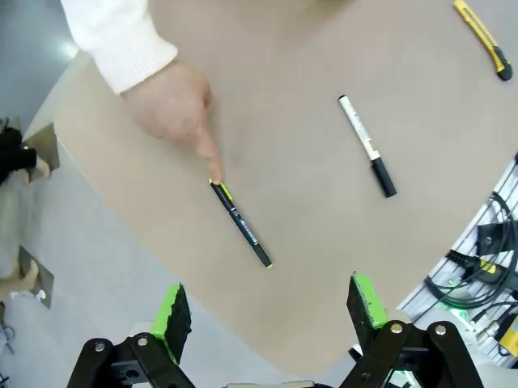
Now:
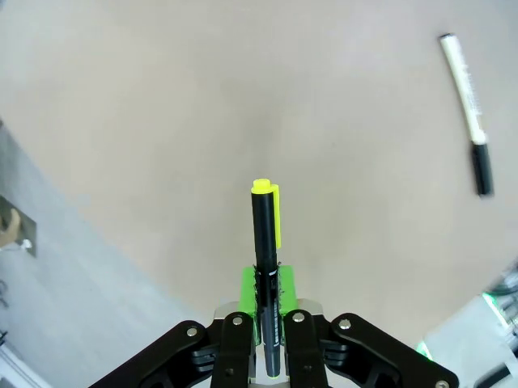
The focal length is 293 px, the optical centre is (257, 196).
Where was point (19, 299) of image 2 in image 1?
[26, 347]
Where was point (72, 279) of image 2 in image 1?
[82, 332]
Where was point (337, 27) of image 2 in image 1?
[272, 102]
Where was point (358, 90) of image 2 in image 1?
[286, 136]
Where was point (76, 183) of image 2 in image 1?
[119, 197]
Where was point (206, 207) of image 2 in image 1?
[200, 211]
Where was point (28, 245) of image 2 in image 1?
[43, 296]
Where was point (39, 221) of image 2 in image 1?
[56, 274]
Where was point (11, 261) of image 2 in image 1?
[24, 309]
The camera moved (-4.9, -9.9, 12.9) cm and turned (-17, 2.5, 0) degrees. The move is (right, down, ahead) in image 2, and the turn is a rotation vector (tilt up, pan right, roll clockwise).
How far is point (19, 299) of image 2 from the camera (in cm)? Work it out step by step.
Match in image 1: (26, 347)
Lens distortion: too large to triangulate
Depth by eye ≈ 157.8 cm
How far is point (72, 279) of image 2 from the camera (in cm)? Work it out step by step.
Match in image 1: (82, 332)
Lens distortion: too large to triangulate
Depth by eye ≈ 139.9 cm
